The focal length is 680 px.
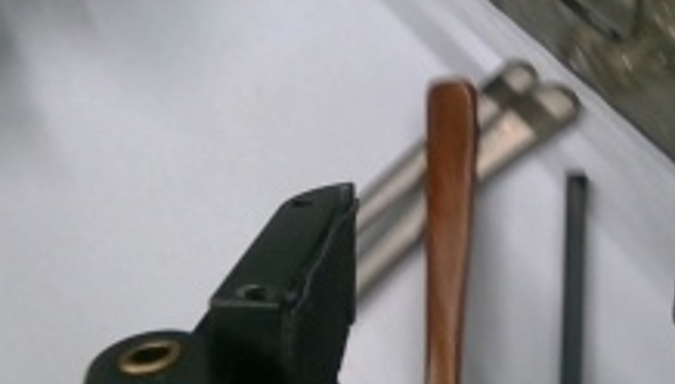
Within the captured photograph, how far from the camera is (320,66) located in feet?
0.829

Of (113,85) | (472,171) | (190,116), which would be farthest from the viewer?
(113,85)

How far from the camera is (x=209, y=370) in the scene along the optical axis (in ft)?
0.225

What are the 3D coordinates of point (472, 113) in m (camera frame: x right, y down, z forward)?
(0.041, -0.024, 0.202)

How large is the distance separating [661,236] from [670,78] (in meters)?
0.044

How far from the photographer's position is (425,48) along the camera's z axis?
243mm

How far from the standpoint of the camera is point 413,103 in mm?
230

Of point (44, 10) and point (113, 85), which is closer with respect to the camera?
point (113, 85)

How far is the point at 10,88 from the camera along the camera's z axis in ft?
0.969

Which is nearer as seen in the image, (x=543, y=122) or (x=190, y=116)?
(x=543, y=122)

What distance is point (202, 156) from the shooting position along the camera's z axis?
24.4cm

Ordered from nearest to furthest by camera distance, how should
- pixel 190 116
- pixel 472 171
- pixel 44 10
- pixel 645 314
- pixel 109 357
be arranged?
pixel 109 357 → pixel 645 314 → pixel 472 171 → pixel 190 116 → pixel 44 10

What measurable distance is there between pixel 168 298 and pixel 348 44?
11.1cm

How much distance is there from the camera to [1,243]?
24.7 cm

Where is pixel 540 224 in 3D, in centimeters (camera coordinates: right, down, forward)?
(5.9, 1.0, 19.1)

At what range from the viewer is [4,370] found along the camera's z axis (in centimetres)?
21.7

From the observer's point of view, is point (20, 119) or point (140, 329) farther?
point (20, 119)

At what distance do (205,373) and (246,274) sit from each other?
1.3cm

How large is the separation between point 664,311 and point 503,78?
94 millimetres

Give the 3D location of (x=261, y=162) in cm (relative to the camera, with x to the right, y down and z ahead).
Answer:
(-2.4, -1.0, 23.4)

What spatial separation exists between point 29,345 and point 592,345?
6.51 inches

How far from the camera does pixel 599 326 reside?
0.169 meters

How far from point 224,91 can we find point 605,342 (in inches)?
6.41
